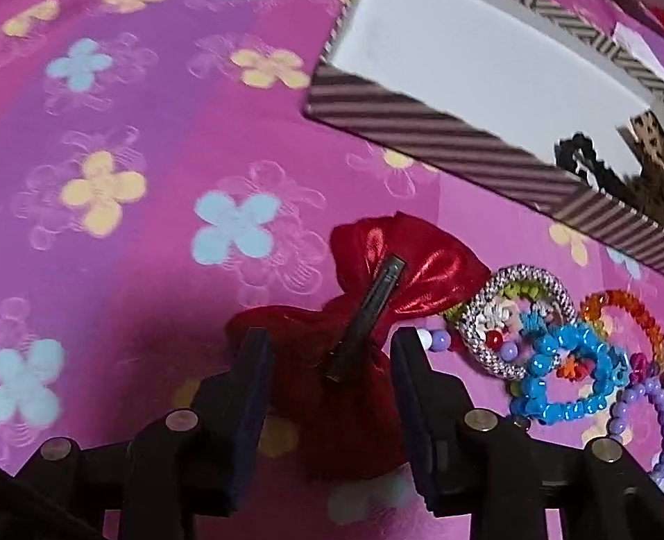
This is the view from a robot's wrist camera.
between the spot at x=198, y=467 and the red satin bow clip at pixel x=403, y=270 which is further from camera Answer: red satin bow clip at pixel x=403, y=270
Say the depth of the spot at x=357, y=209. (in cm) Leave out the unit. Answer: 19.5
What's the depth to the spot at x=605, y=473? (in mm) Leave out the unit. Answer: 61
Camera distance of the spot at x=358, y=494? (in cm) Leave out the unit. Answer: 14.7
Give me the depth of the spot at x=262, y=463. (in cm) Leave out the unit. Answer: 14.3
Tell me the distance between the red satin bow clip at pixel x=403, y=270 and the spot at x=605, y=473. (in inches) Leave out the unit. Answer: 4.3
